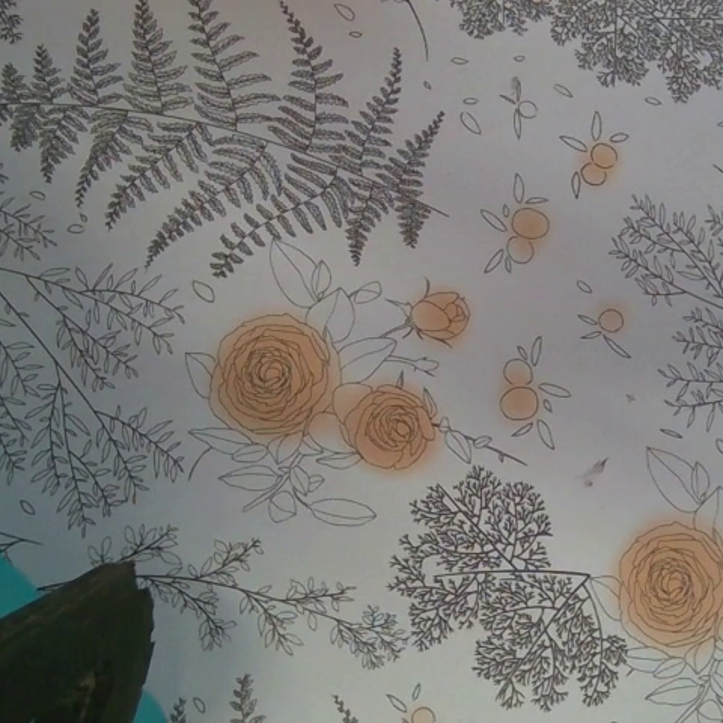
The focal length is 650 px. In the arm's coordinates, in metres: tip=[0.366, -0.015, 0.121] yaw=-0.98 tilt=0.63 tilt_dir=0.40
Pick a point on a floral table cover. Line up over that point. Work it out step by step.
Floral table cover: pixel (401, 312)
Going straight down, the gripper lands at: (418, 534)
Gap right in the picture ≈ -0.006 m
Gap up in the picture ≈ 0.072 m
Picture right, in the arm's axes = (cos(yaw), sin(yaw)) = (cos(-0.98), sin(-0.98)) = (0.557, -0.830)
Picture up, in the arm's axes = (-sin(yaw), cos(yaw)) = (0.830, 0.557)
Move = gap right × picture right + gap up × picture up = -0.006 × (0.557, -0.830) + 0.072 × (0.830, 0.557) = (0.056, 0.045) m
Target = tip + move = (0.366, -0.015) + (0.056, 0.045) = (0.422, 0.030) m
Distance to move = √(0.056² + 0.045²) = 0.072 m
Lined up before moving (within 0.02 m)? 0.072 ≥ 0.02, so no
